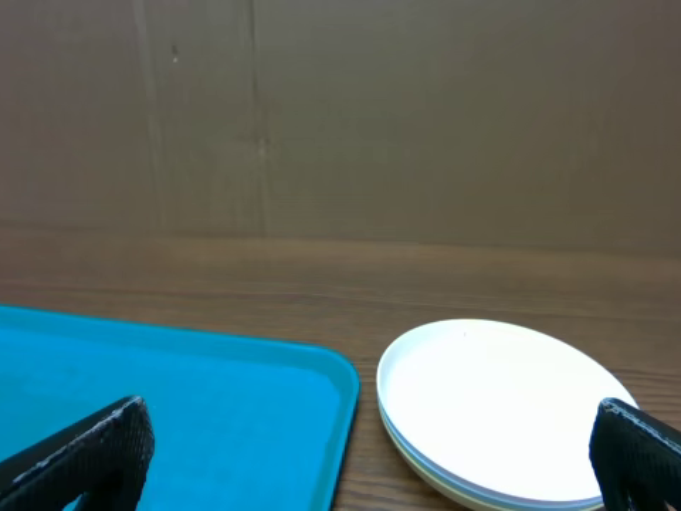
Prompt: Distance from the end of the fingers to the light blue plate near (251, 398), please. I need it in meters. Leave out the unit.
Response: 0.281

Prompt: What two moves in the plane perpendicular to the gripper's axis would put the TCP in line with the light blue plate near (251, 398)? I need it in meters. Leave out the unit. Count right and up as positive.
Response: -0.091, -0.174

